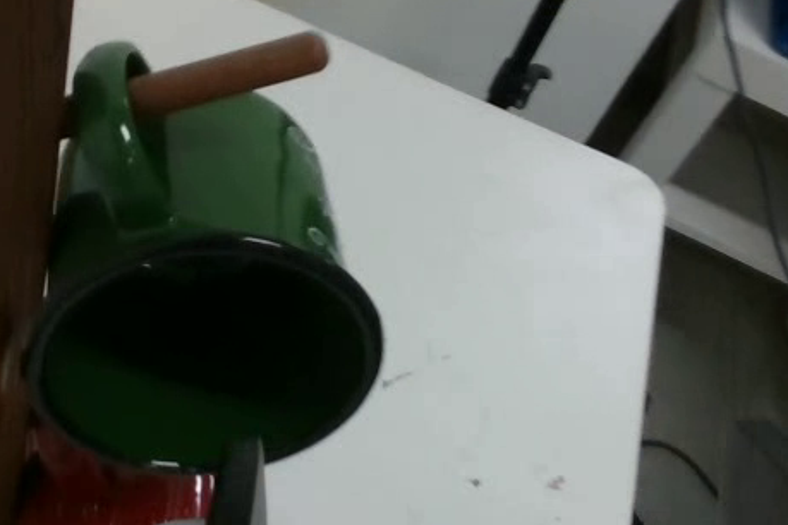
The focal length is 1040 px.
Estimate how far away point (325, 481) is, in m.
0.500
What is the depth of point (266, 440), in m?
0.281
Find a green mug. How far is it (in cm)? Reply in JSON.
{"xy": [205, 321], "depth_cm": 30.4}
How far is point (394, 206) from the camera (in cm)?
62.7
